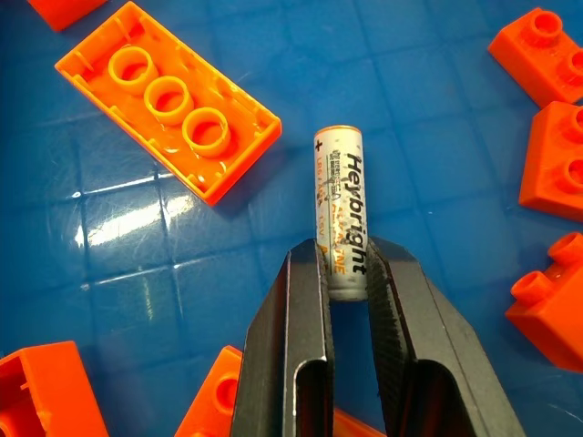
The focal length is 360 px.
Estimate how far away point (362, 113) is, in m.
0.125
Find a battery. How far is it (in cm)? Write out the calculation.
Pixel: (341, 202)
Edges: (339, 125), (343, 299)
Size in the image = √((343 - 339)² + (299 - 125)²) = 174 px
True size ≈ 5.0 cm
Depth = focal length · true size / size in the image = 360 · 5.0 / 174 = 10.3 cm
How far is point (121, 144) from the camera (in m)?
0.119
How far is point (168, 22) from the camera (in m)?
0.129
